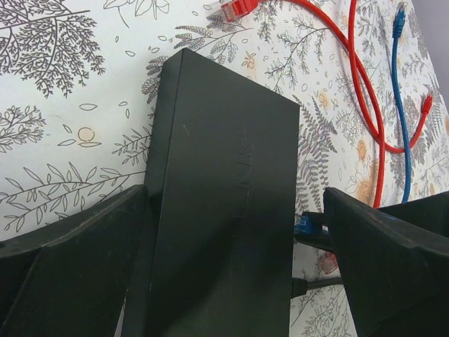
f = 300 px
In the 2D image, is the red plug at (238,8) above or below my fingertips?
Above.
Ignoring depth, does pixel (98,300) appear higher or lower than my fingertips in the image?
Lower.
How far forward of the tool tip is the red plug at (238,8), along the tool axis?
13.1 cm.
